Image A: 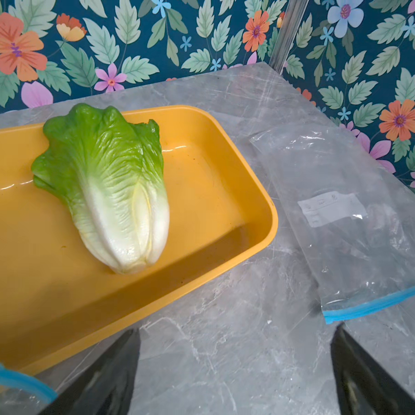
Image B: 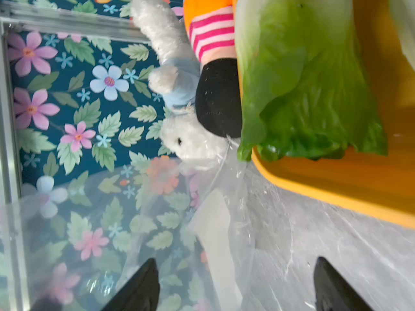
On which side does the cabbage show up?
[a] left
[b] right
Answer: [b] right
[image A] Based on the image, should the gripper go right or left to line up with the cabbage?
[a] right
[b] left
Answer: [b] left
